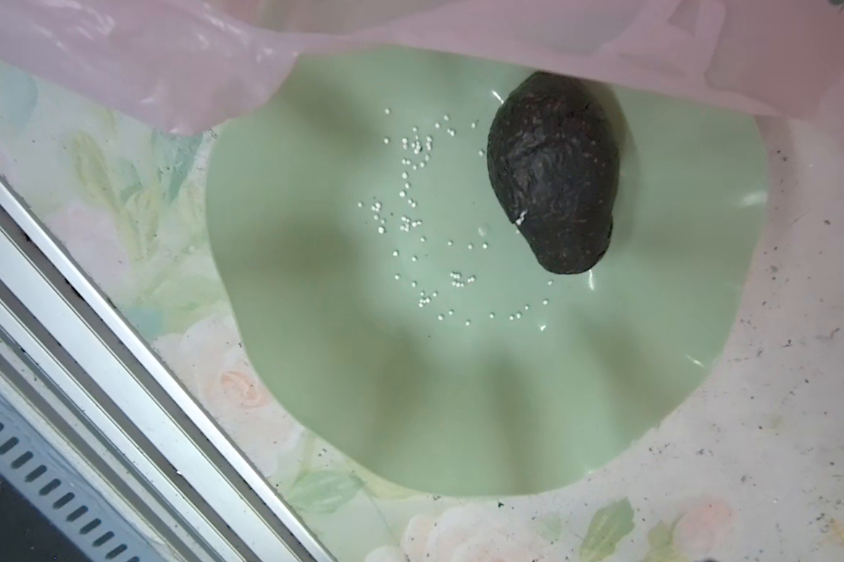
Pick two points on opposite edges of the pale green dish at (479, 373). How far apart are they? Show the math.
True size ≈ 22.3 cm
Opposite edges: (209, 226), (728, 330)
Size in the image = √((728 - 209)² + (330 - 226)²) = 529 px
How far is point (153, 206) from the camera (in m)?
0.26
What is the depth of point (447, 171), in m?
0.25
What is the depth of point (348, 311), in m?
0.25
